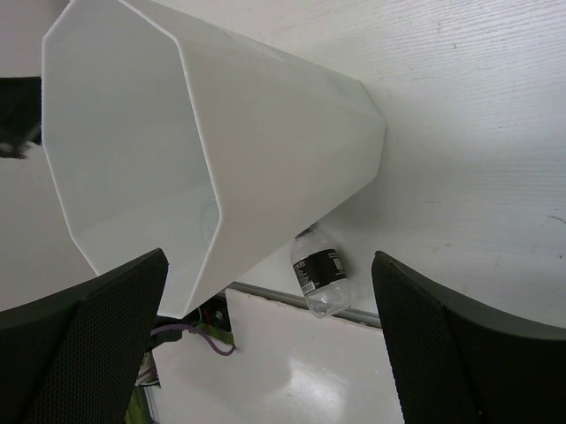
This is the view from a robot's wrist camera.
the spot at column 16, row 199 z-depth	73.9 cm.
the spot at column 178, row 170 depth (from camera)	36.7 cm.
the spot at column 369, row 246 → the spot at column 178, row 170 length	25.2 cm.
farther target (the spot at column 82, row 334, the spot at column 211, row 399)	The spot at column 211, row 399.
